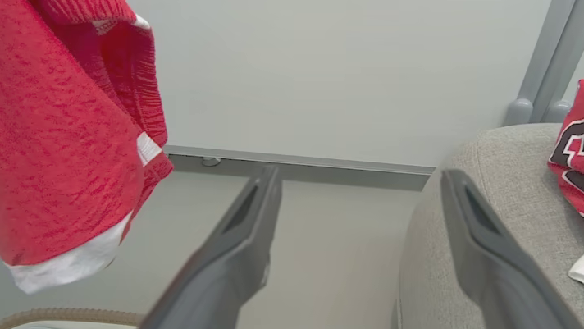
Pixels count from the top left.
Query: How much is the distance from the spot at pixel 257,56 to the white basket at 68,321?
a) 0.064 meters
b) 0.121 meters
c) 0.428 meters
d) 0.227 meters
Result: c)
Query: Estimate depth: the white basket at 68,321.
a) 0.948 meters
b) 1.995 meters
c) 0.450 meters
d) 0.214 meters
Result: c)
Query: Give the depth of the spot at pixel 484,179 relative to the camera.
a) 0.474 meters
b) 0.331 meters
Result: b)
